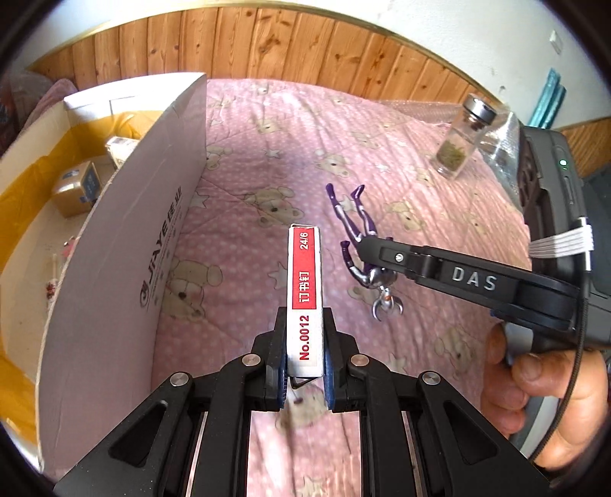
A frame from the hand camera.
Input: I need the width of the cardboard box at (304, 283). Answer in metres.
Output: 0.014 metres.
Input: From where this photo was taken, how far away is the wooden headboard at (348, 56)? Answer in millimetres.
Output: 428 millimetres.
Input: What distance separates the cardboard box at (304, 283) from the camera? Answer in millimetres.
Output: 97 millimetres.
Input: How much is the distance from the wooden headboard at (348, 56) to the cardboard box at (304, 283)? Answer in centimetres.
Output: 61.5 centimetres.
